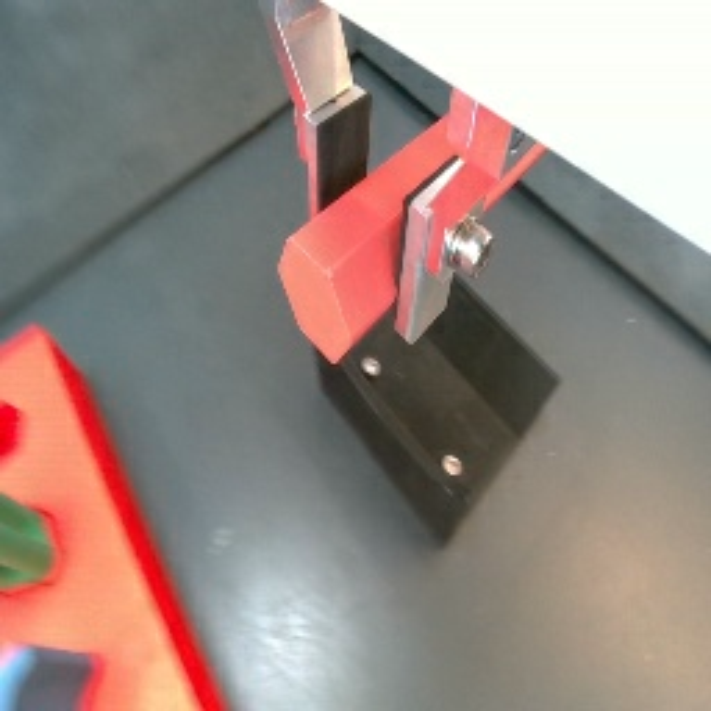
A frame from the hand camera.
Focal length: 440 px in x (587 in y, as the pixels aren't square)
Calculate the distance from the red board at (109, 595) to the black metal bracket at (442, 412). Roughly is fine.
21 cm.

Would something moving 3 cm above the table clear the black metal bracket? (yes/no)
No.

